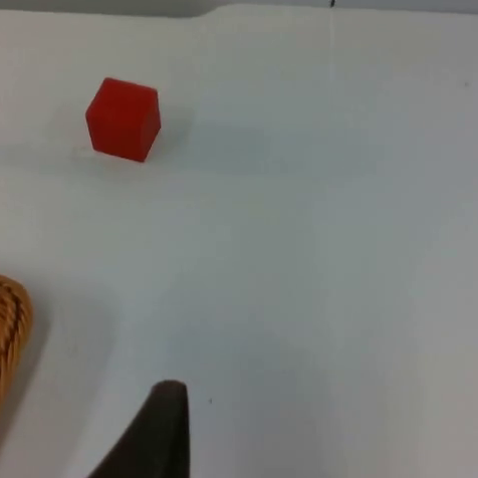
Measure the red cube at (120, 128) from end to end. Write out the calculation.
Real span ~ 6.6 cm
Opposite edges: (114, 155), (132, 83)
Apparent span = sqrt((132 - 114)**2 + (155 - 83)**2) = 74 px
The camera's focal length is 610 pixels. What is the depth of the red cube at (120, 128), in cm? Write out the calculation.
Depth = focal length * real span / apparent span = 610 * 6.6 / 74 = 54.4 cm
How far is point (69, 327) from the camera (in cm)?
47.5
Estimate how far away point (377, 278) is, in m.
0.499
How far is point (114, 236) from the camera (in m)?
0.521
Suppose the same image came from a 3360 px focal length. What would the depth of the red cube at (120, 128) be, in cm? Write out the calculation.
Depth = focal length * real span / apparent span = 3360 * 6.6 / 74 = 299.7 cm
